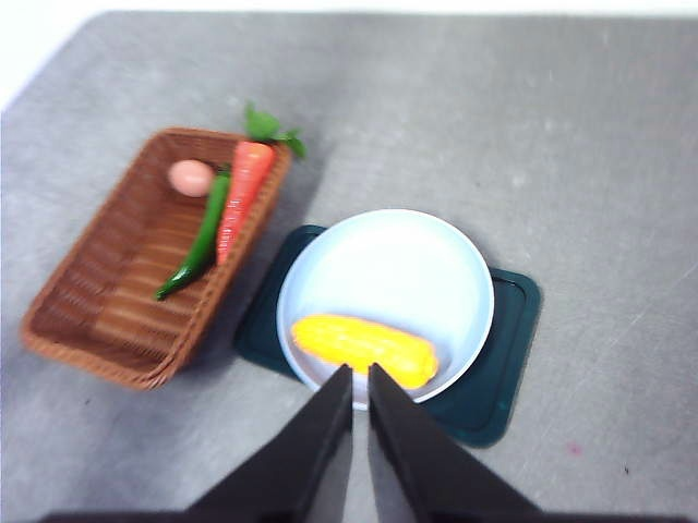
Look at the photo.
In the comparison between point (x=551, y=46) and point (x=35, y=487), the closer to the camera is point (x=35, y=487).
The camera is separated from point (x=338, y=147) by 0.60 m.
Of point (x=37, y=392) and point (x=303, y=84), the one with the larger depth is point (x=303, y=84).
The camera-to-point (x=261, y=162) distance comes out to 0.51 m.
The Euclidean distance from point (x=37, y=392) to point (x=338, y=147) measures 0.43 m.
